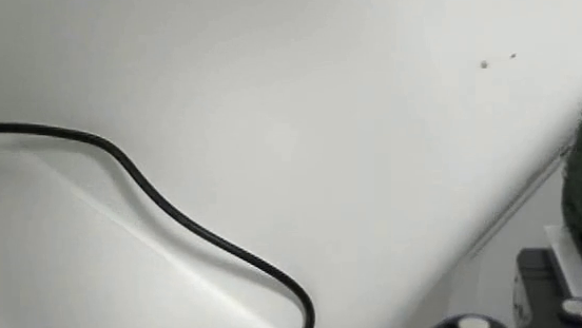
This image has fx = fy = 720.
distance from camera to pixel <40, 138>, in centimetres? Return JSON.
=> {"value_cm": 53.8}
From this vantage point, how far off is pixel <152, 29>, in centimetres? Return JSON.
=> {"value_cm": 49.1}
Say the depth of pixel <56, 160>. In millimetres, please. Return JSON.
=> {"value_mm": 543}
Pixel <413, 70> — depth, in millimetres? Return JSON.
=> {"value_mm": 455}
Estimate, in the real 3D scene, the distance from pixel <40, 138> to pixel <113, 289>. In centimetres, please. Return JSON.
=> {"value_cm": 12.1}
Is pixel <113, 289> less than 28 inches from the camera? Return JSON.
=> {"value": true}
